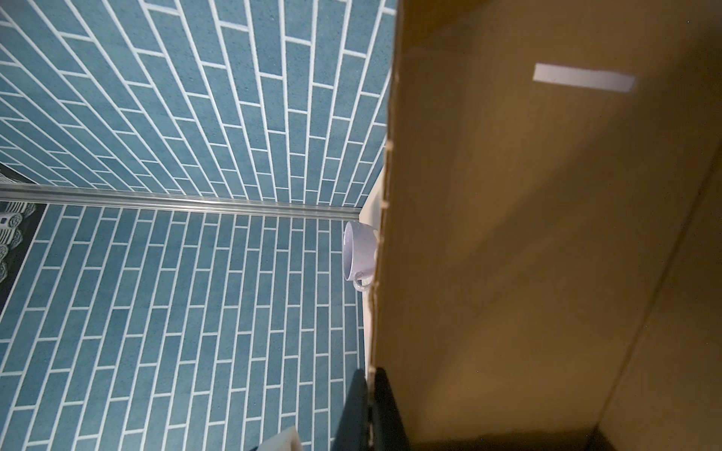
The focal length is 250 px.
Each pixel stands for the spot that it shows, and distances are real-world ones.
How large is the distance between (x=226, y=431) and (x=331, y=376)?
27.0cm

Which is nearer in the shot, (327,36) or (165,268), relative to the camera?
(327,36)

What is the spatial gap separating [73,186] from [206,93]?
1.817ft

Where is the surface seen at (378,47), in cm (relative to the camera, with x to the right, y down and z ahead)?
(1.7, -26.4, 37.9)

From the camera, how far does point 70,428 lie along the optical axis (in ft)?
1.78

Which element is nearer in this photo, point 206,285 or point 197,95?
point 197,95

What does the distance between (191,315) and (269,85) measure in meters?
0.58

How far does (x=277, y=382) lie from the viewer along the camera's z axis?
66.8 cm

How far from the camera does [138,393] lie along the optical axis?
588 millimetres

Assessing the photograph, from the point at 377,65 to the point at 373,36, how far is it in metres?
0.04

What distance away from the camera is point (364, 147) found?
1.914 ft

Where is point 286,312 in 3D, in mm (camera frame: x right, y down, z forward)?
(-232, 206, 728)

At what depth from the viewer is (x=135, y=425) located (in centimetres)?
56.9

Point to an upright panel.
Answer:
[527,233]

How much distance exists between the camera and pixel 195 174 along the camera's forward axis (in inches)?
25.32

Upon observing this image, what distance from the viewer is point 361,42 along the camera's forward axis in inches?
14.61

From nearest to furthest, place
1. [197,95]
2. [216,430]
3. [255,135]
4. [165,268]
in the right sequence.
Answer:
[197,95] < [255,135] < [216,430] < [165,268]

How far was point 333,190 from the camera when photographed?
758 mm
